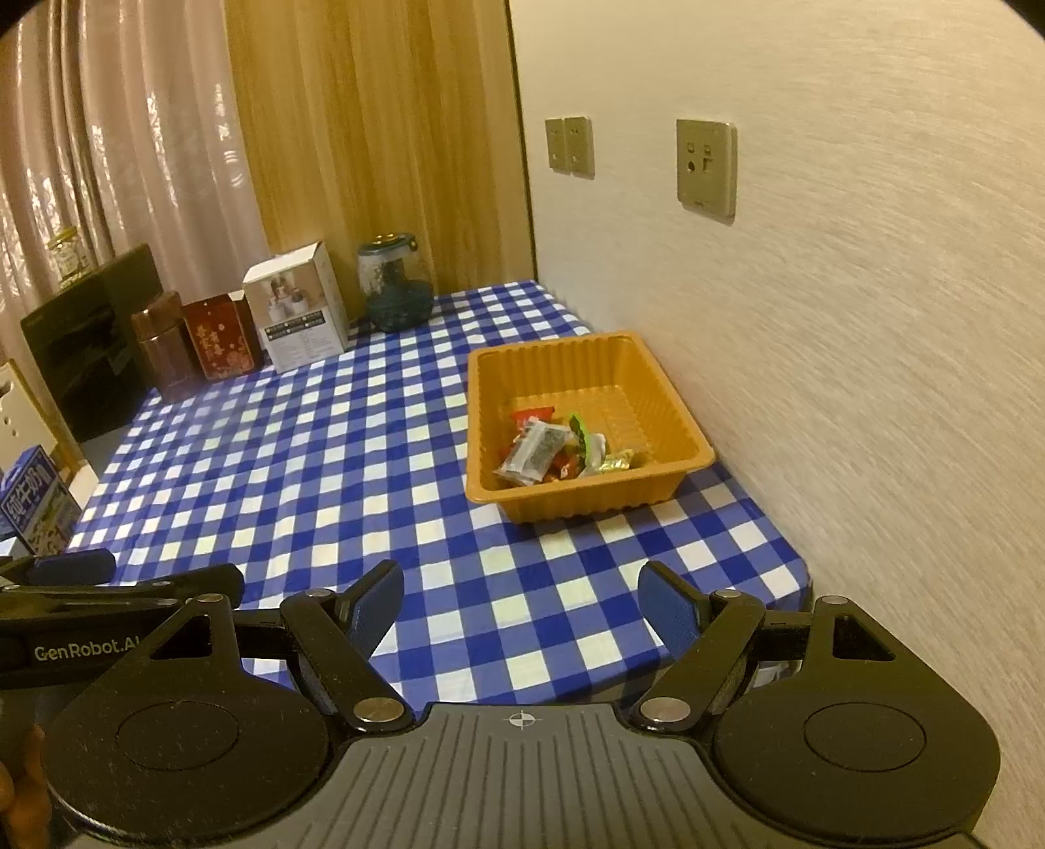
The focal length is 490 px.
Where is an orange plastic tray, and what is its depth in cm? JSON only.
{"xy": [607, 379], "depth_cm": 61.7}
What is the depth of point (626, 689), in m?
0.336
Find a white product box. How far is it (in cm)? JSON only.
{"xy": [295, 302], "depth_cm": 72.5}
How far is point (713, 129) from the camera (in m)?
0.326
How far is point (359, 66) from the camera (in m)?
0.625
